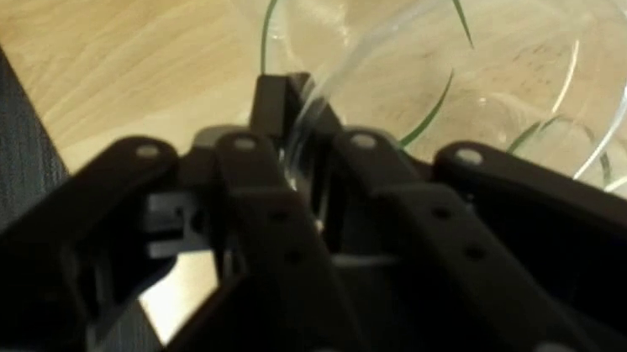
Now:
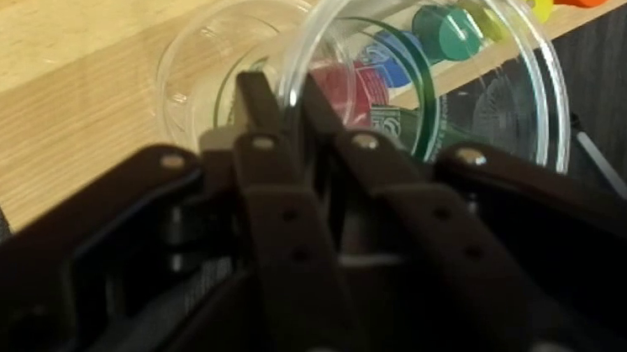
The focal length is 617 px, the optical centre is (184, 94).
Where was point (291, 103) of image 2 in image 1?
moved
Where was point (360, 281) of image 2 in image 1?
on the gripper
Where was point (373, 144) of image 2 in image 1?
on the gripper
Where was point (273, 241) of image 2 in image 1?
on the gripper
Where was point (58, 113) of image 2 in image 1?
out of view
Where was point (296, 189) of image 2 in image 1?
on the gripper
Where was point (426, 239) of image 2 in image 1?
on the gripper
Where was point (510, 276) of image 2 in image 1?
on the gripper
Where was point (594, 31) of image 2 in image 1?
out of view
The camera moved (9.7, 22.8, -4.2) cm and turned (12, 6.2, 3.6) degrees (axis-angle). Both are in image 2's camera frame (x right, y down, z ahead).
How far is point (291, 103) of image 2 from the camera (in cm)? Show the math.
In image 1: it moved, so can't triangulate
Depth by eye ≈ 15.2 cm
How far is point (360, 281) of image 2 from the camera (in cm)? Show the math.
In image 1: it moves with the camera, so can't triangulate
Depth by eye ≈ 9.0 cm
